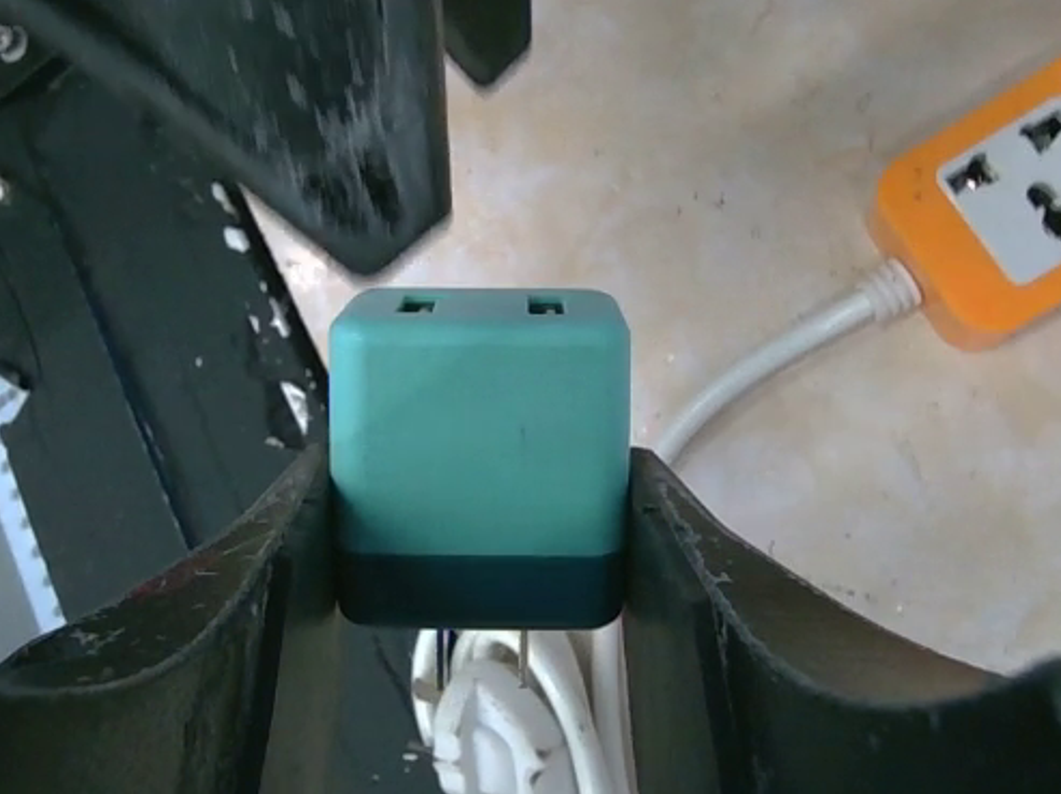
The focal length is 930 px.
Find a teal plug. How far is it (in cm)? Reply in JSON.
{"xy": [481, 375], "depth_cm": 12.0}
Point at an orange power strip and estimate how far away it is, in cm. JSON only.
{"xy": [982, 302], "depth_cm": 21.4}
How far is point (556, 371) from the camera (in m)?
0.12
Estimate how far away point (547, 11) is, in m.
0.29
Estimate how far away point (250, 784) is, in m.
0.08
